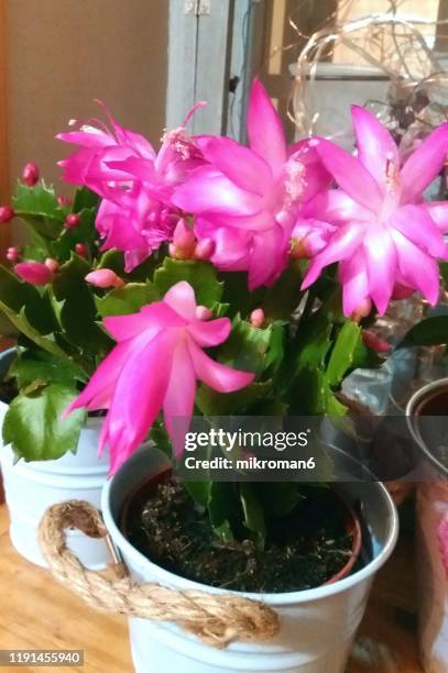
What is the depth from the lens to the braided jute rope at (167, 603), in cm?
41.1
